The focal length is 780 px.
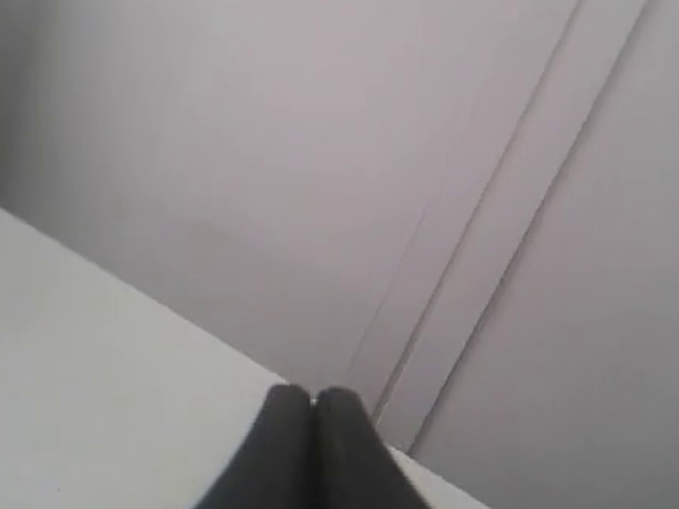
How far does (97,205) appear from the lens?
118.6 cm

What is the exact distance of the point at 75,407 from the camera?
494mm

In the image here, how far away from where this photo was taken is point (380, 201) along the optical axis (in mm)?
1025

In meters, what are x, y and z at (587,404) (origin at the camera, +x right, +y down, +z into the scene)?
(0.303, 0.184, 0.981)

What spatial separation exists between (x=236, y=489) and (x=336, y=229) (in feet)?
3.18

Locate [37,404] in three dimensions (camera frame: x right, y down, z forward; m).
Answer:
(-0.187, 0.093, 0.483)

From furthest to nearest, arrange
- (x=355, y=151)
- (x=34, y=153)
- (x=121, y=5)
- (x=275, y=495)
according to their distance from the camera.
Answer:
(x=34, y=153) > (x=121, y=5) > (x=355, y=151) > (x=275, y=495)

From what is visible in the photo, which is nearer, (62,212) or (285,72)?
(285,72)

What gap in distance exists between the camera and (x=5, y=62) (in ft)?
3.91

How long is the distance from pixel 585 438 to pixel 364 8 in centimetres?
60.1

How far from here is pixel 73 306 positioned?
60.2 centimetres

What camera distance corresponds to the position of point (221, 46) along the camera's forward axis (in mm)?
1061

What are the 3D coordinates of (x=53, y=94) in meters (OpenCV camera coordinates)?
(-0.434, -0.242, 1.174)

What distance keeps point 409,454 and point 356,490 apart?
40.61 inches

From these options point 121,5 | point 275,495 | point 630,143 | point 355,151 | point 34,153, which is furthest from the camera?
point 34,153

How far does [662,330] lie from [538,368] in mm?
151

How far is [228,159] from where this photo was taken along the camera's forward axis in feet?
3.58

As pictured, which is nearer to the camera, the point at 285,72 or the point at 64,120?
the point at 285,72

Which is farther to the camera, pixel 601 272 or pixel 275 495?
pixel 601 272

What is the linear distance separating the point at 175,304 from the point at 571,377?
1.866ft

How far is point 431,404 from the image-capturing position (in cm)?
105.9

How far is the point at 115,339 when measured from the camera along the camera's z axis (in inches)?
22.90

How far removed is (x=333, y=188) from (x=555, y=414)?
0.40 metres
